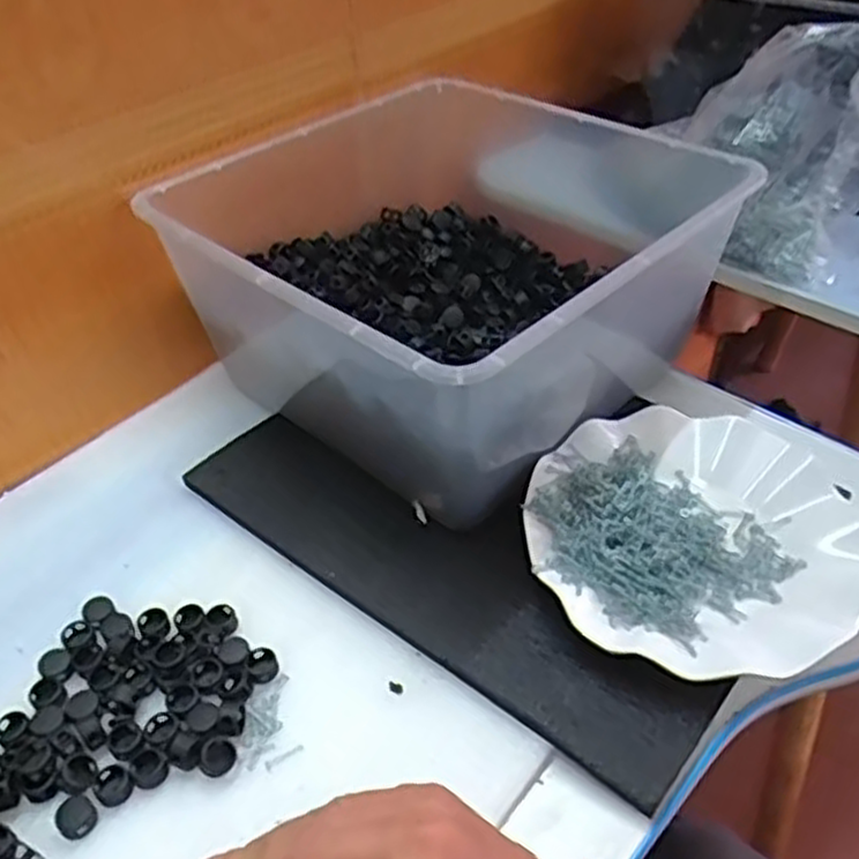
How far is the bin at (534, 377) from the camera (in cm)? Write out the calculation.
Edge pixels: (133, 199), (746, 199)
Real size: about 43.0 cm
Apparent size = 746 - 133 = 613 px
Focal length: about 840 px
Distance from the camera = focal length * real size / apparent size = 840 * 43.0 / 613 = 58.9 cm
